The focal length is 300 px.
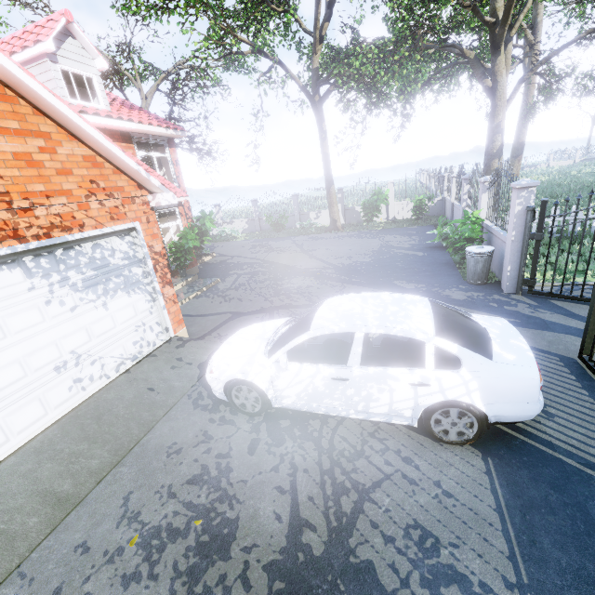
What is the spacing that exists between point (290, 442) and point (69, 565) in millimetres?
2485

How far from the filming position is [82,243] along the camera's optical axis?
4.96 metres

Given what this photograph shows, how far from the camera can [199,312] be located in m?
8.86

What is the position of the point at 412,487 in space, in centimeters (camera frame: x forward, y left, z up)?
(318, -123, -203)

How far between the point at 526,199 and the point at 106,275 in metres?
8.72

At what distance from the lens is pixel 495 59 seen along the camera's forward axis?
38.0ft

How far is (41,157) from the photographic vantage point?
430 cm

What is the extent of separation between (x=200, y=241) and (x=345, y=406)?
13.0 meters

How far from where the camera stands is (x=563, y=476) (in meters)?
3.08

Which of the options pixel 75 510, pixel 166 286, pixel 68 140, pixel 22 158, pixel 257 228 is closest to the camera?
pixel 75 510

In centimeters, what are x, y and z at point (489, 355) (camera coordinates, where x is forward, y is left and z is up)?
(342, -221, -67)

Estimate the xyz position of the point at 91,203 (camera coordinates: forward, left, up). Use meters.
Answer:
(5.00, 3.46, 1.58)

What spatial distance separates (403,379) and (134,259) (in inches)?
212

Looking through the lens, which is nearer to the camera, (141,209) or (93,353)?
(93,353)

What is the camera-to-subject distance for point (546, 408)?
392cm

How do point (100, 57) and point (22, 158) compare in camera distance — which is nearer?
point (22, 158)

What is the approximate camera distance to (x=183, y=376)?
5.60 meters

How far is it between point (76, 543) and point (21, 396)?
2.22m

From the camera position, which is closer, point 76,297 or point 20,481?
point 20,481

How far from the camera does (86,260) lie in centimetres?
503

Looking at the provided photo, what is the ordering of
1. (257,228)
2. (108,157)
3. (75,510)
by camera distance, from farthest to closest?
1. (257,228)
2. (108,157)
3. (75,510)

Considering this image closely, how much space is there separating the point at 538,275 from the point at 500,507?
24.6ft

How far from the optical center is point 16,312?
162 inches
